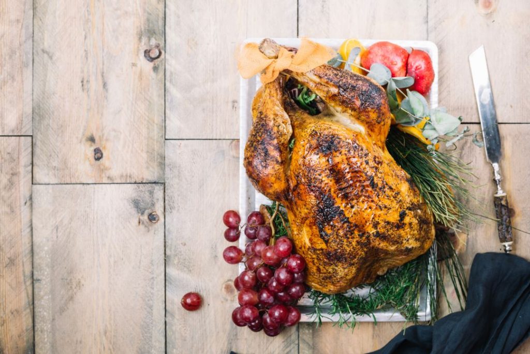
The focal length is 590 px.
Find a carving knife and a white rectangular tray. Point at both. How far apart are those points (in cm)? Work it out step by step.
Carving knife: at (491, 141), depth ≈ 86.2 cm
White rectangular tray: at (258, 199), depth ≈ 82.7 cm
Difference across the image ≈ 34.8 cm
Depth difference = 86.2 - 82.7 = 3.5 cm
Straight-line distance = √(difference across the image² + depth difference²) = √(34.8² + 3.5²) = 35.0 cm
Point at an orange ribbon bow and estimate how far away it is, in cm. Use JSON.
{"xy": [283, 60], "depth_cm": 73.0}
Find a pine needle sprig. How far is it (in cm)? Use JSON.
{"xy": [435, 178], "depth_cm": 78.5}
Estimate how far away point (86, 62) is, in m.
0.89
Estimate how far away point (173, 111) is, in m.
0.88
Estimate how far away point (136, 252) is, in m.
0.89
